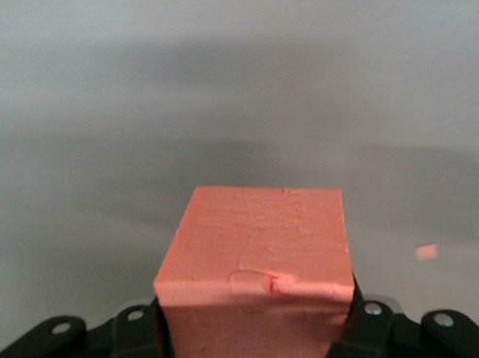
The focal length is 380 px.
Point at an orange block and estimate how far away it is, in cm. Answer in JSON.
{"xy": [253, 281], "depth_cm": 11.9}
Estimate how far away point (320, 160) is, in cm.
28.3
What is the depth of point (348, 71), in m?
0.26
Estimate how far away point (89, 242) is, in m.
0.34
